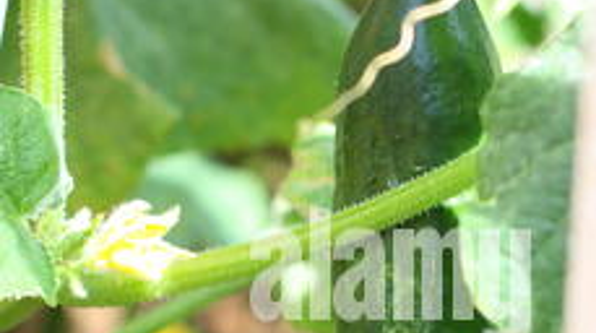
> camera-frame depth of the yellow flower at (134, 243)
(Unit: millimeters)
740 millimetres
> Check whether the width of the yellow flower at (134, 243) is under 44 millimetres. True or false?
true
